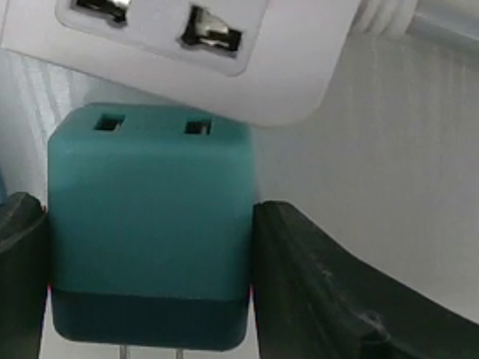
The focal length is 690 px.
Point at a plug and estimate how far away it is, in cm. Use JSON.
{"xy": [150, 180], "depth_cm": 12.5}
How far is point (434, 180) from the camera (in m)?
0.15
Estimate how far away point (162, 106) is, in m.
0.14
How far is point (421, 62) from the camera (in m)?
0.14
